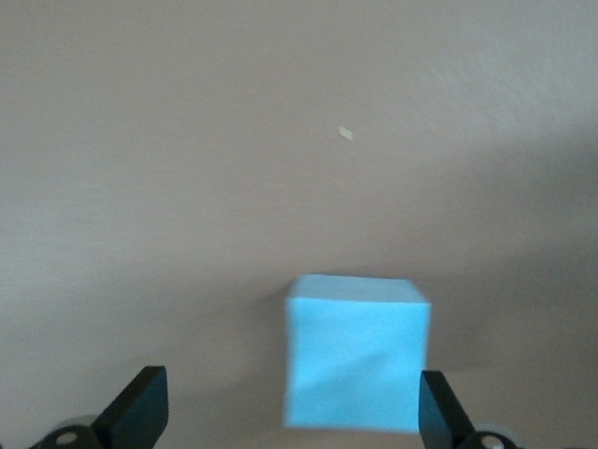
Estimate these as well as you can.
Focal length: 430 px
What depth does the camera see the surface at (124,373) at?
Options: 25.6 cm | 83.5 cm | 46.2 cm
25.6 cm
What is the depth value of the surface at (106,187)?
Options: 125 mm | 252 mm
252 mm
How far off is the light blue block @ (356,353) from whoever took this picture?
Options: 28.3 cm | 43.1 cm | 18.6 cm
18.6 cm
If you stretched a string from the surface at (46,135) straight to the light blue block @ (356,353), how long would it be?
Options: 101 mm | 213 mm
213 mm
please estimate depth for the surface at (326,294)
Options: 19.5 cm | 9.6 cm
19.5 cm
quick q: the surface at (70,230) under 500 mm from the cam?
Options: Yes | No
Yes
